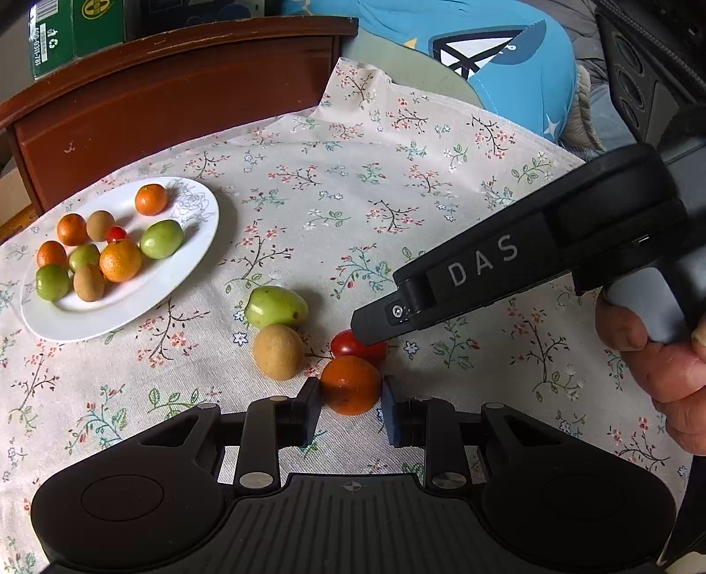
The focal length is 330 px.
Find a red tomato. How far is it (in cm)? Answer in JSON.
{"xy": [344, 343], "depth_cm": 17.8}
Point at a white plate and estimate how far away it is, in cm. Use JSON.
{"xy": [96, 321], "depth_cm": 17.5}
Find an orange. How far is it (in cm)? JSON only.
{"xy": [121, 258], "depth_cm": 19.4}
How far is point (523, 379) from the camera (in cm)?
18.6
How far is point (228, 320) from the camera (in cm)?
20.1
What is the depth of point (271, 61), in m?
0.337
